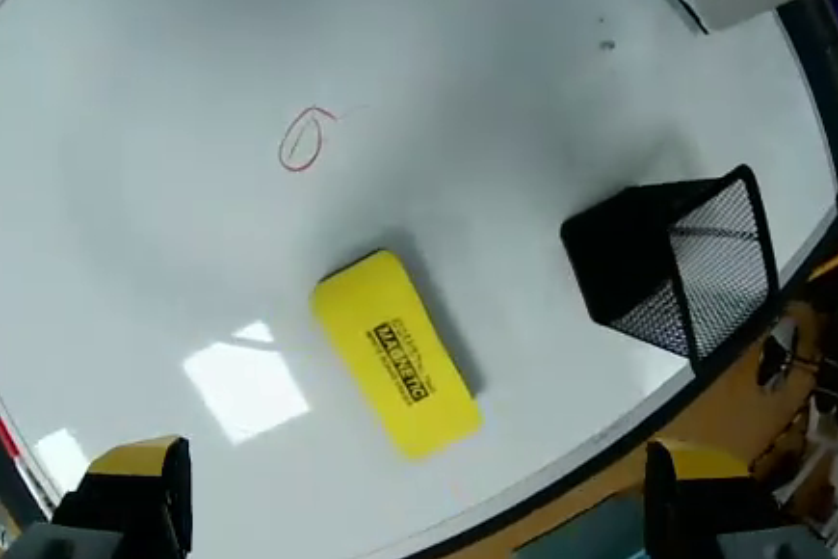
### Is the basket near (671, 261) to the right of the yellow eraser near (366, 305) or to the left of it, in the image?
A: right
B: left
A

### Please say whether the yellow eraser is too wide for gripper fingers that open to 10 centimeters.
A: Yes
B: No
B

